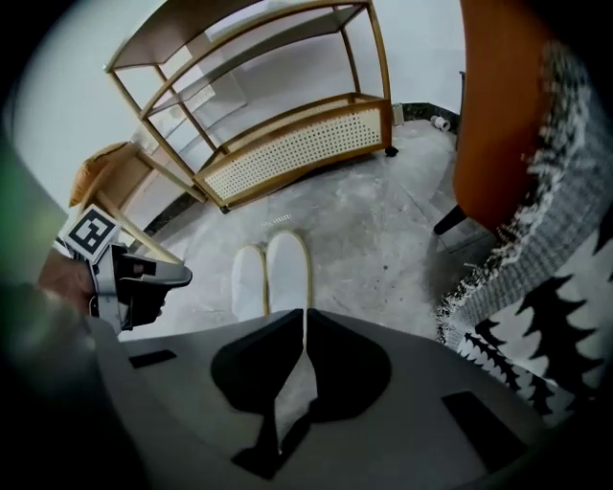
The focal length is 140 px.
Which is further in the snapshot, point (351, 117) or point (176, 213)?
point (176, 213)

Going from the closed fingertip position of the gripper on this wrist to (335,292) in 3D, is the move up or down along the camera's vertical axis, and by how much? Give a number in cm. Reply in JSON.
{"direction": "down", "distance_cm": 4.7}

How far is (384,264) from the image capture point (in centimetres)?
26.6

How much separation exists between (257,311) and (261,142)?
43.4cm

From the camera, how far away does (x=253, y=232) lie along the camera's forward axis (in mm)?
435

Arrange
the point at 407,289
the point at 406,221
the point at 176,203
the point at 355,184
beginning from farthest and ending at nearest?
the point at 176,203 → the point at 355,184 → the point at 406,221 → the point at 407,289

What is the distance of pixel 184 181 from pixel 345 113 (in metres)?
0.864

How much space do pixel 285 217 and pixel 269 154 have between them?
192 mm

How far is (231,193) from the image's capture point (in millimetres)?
467

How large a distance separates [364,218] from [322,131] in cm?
26.1

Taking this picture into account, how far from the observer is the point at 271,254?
1.136ft

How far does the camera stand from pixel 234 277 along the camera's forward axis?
369 mm

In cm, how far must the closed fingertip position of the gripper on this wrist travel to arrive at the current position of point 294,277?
19.8

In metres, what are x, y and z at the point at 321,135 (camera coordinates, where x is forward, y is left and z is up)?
(0.344, -0.037, 0.289)

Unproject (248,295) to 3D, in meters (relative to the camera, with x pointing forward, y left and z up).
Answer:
(0.328, 0.144, -0.132)

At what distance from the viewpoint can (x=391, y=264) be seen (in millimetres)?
261

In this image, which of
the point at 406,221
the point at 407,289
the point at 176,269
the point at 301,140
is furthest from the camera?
the point at 301,140

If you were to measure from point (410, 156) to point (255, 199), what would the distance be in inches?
22.89

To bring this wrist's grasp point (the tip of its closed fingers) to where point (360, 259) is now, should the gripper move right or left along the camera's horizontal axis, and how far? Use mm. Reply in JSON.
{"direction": "right", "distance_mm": 116}

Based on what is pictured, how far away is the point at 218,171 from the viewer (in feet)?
1.289

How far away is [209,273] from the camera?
1.348 feet

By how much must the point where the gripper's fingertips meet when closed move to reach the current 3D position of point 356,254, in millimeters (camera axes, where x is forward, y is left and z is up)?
(189, -111, 26)

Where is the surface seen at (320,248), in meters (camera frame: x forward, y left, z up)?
(0.331, -0.029, -0.017)

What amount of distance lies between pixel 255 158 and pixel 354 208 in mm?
319

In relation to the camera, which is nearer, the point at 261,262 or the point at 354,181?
the point at 261,262

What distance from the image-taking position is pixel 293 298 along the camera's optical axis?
281 millimetres

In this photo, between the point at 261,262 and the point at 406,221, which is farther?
the point at 261,262
